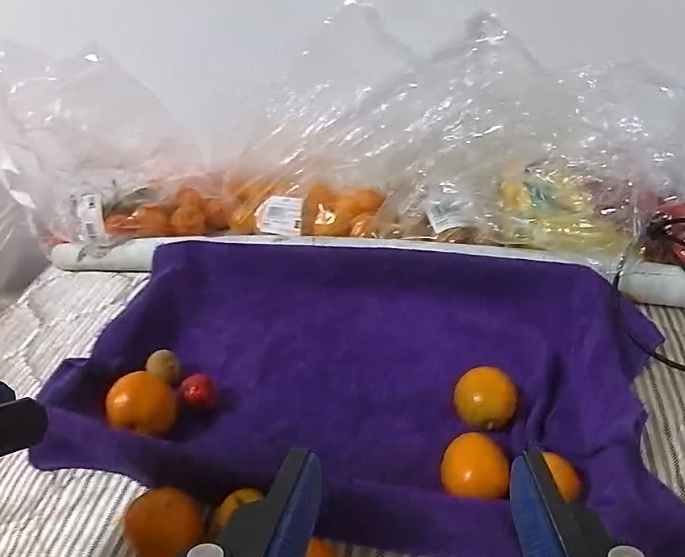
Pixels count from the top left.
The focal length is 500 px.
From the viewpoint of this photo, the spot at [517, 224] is 36 centimetres away.
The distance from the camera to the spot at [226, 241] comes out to 43 centimetres.
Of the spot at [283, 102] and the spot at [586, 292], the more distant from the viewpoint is the spot at [283, 102].
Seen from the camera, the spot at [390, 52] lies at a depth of 42 centimetres.
